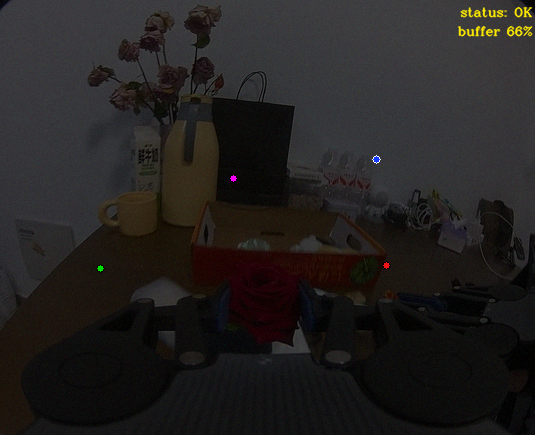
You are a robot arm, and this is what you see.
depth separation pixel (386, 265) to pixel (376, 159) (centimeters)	32
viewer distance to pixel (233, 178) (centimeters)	70
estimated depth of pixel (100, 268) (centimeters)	36
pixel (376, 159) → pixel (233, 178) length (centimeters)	52
